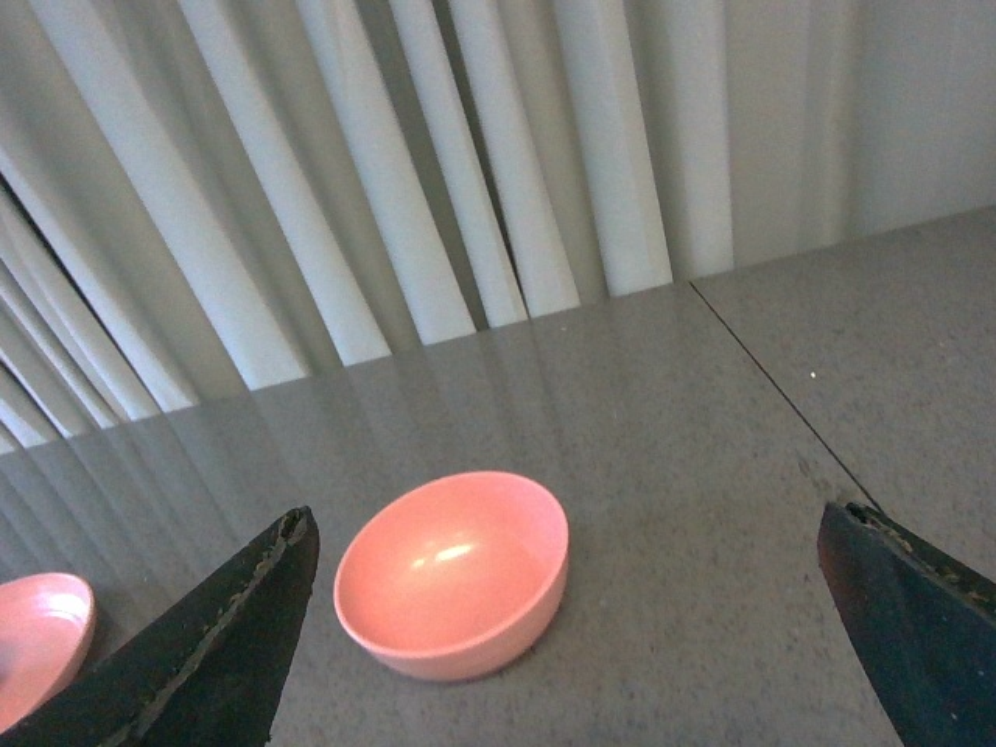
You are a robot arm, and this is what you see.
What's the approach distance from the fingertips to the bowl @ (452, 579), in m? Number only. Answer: 0.20
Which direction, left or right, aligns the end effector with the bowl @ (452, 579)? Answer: left
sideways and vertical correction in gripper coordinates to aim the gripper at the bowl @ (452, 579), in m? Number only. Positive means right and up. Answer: [-0.04, -0.24]
